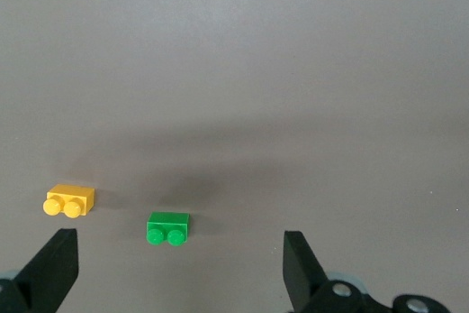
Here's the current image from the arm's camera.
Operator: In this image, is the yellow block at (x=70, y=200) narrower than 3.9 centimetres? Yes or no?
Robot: no
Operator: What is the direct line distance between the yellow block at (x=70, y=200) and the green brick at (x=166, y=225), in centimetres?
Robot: 15 centimetres
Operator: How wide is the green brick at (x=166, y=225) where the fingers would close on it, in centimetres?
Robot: 6 centimetres
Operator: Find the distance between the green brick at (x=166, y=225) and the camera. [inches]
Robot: 21 inches
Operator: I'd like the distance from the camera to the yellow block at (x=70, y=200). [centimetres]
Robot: 53 centimetres
